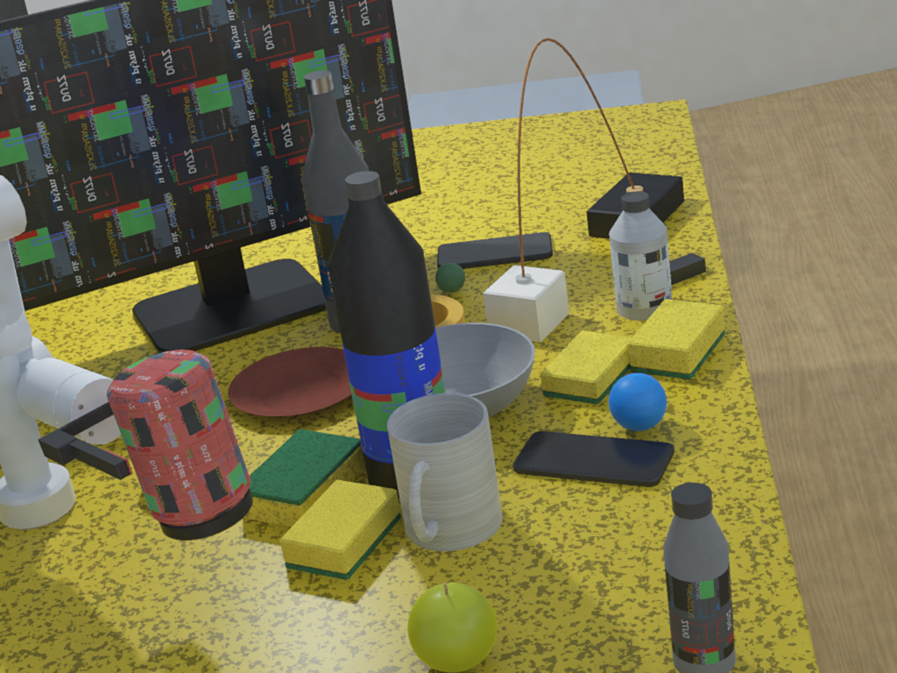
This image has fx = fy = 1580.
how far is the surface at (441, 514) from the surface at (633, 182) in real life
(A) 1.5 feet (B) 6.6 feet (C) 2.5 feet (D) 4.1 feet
C
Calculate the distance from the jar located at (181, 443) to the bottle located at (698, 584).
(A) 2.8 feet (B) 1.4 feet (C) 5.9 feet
B
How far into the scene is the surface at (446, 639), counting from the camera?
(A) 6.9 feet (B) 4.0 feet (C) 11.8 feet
B
